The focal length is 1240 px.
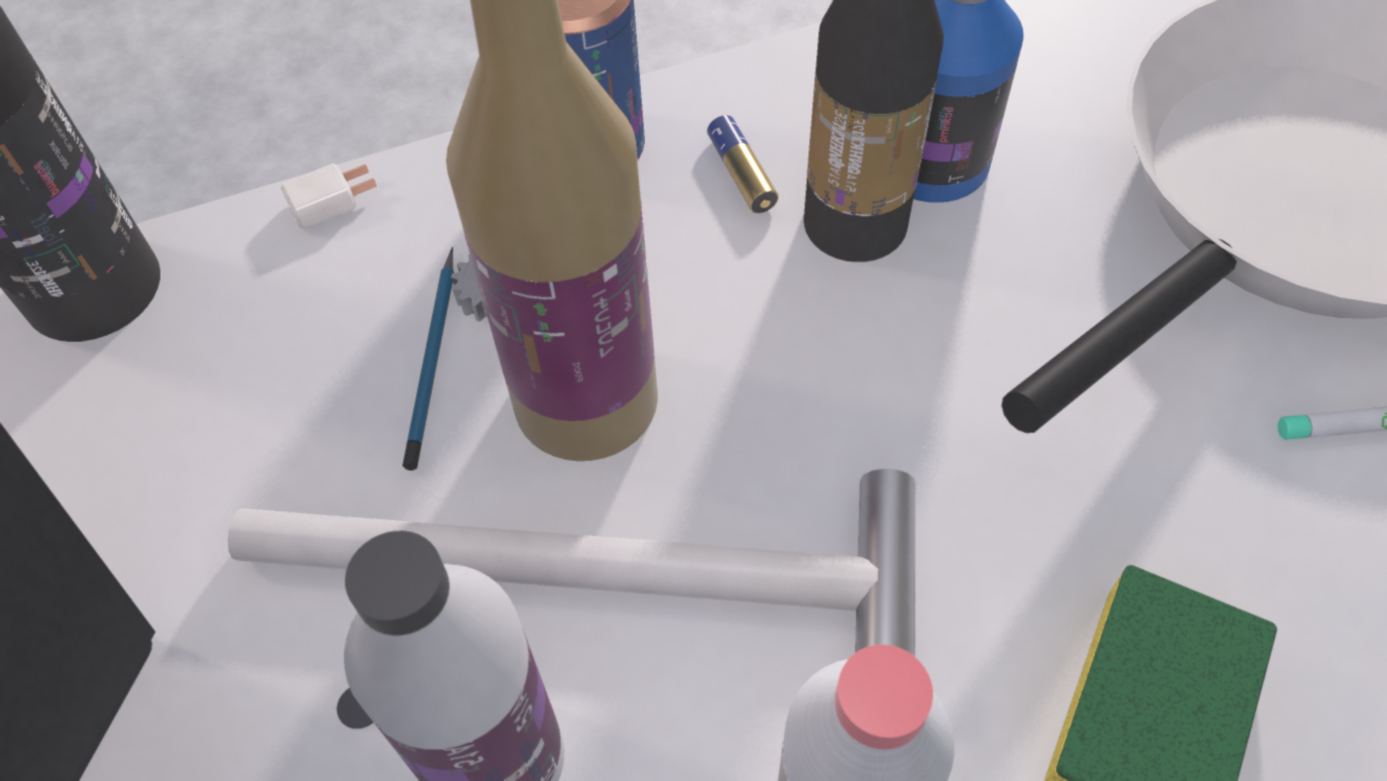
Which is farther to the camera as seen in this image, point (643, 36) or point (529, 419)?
point (643, 36)

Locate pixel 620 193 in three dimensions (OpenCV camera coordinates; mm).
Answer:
(-29, -77, 484)

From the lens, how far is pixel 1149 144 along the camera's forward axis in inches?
28.30

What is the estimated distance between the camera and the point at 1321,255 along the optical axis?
685 mm

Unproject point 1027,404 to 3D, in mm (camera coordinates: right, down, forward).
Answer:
(151, 6, 558)

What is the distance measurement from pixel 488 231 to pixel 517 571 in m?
0.173

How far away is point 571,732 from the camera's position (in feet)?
1.822

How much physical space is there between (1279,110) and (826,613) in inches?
16.92

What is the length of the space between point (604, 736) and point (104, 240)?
36.4 centimetres

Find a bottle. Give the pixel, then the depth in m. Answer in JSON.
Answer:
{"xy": [868, 723], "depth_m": 0.384}

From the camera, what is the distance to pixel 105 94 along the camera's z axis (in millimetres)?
1960

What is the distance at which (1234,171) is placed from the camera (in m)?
0.719

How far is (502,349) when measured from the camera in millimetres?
569

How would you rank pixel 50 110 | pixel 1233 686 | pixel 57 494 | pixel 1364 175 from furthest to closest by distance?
pixel 1364 175
pixel 57 494
pixel 50 110
pixel 1233 686

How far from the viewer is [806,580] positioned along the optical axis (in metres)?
0.566

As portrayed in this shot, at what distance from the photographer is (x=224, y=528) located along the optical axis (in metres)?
0.614

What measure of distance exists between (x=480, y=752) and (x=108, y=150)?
1.738m

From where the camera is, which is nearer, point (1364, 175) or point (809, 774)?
point (809, 774)
